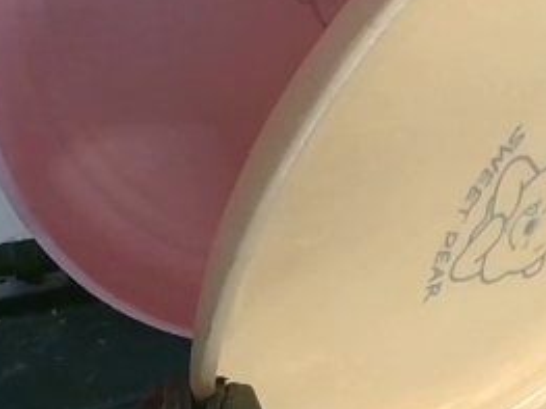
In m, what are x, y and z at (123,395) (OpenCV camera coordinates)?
(-0.048, 0.062, 0.258)

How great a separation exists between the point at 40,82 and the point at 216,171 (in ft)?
0.184

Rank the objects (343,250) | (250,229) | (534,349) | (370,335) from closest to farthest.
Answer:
(250,229) < (343,250) < (370,335) < (534,349)

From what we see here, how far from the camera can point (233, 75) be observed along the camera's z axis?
0.641 ft

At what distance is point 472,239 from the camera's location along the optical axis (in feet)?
0.627

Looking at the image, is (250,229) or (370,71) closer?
(250,229)

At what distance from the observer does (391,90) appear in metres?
0.149

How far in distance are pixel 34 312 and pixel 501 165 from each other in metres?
0.130

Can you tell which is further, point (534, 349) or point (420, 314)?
point (534, 349)

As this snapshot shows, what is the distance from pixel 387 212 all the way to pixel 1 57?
81mm

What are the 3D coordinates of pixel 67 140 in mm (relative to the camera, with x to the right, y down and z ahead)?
(-44, -14, 176)

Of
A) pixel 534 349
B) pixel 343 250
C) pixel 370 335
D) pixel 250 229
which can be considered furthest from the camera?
pixel 534 349

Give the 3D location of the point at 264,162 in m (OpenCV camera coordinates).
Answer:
(-0.001, -0.006, 0.118)

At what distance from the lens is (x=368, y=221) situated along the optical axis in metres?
0.165

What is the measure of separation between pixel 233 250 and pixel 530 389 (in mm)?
150

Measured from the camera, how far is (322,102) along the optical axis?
114mm

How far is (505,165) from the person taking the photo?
7.20 inches

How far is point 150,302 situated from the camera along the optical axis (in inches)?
7.94

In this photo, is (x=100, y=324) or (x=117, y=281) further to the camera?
(x=100, y=324)

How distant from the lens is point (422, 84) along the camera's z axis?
0.153m

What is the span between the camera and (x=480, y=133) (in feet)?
0.563

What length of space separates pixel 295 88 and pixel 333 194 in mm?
40

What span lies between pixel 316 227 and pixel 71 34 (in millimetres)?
62
